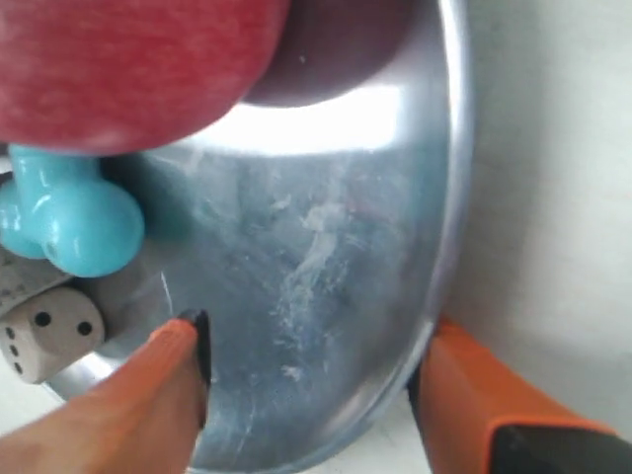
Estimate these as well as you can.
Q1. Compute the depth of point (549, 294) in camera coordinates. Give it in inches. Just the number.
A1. 4.1

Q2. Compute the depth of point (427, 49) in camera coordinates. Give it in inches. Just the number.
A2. 3.5

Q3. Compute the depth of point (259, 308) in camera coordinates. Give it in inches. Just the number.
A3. 5.3

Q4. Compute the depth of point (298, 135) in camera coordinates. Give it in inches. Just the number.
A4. 4.4

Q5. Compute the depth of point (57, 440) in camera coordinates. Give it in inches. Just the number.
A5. 2.5

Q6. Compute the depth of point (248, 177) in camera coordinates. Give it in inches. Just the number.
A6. 4.9

